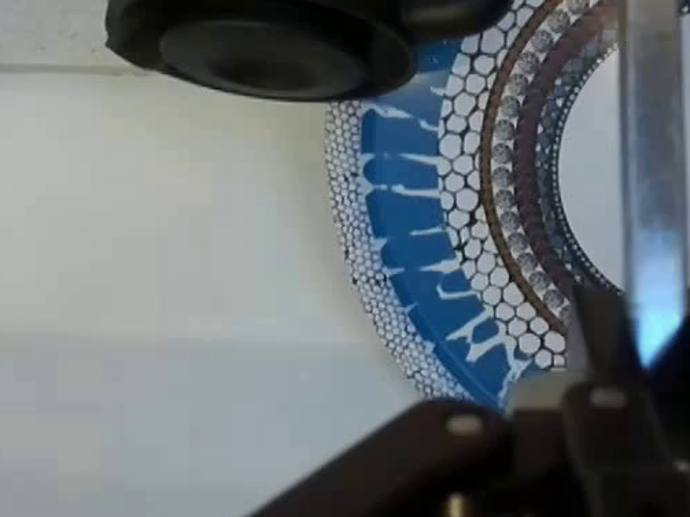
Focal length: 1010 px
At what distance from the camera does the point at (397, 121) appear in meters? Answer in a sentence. I'd say 0.560 m.
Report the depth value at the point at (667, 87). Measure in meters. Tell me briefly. Close to 0.151 m.
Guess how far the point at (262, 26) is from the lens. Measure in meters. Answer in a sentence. Its depth is about 0.402 m.
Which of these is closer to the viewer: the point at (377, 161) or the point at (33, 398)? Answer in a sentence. The point at (377, 161) is closer to the camera.
